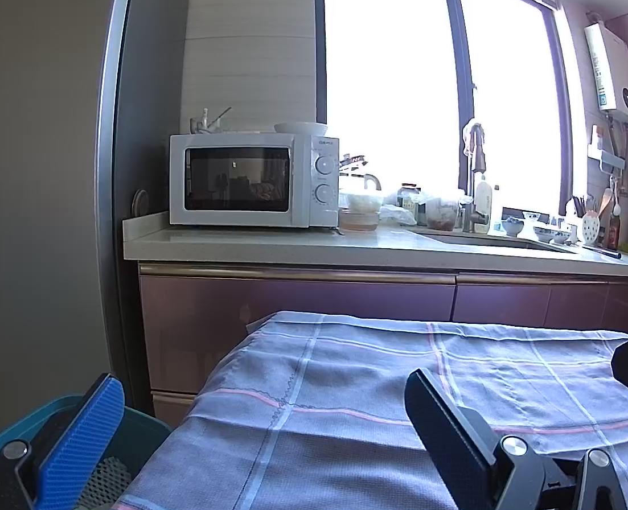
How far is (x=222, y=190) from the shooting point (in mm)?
895

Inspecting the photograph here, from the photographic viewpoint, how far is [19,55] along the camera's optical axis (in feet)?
1.56

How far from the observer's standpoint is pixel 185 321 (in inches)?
28.50

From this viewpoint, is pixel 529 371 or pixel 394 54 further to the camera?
pixel 394 54

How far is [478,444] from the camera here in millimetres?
70

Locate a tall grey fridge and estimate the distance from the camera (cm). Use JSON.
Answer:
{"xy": [20, 191], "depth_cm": 53.6}

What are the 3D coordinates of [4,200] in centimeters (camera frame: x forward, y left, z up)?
(53.2, 66.0, 13.3)

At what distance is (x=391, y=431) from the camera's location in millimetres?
272

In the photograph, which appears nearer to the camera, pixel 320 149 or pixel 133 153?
pixel 133 153

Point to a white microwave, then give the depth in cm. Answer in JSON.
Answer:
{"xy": [253, 186], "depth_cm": 89.5}

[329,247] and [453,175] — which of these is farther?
[453,175]

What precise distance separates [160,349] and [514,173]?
170.7 cm

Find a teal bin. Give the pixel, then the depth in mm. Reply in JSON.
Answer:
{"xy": [123, 453], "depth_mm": 332}

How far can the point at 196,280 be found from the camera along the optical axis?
0.71 metres

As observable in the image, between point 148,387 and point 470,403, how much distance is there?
776mm

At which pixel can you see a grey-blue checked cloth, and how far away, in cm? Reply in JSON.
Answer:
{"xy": [373, 419], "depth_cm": 29.0}

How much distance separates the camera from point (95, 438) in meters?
0.07

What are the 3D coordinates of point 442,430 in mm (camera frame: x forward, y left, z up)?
(85, -38, -48)

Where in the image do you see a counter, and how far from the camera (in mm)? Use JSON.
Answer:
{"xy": [373, 248], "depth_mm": 746}

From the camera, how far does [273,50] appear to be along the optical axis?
118.1cm

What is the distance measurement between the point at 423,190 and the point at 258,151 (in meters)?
0.74

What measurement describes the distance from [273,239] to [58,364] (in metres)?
0.59
